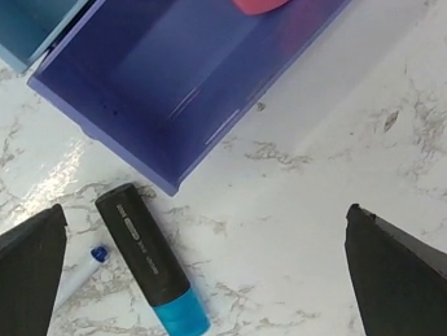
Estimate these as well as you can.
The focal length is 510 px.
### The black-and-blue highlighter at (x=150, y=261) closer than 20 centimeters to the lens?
No.

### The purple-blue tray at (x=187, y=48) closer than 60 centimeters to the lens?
Yes.

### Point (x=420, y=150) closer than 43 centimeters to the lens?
Yes.

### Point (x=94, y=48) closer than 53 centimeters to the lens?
Yes.

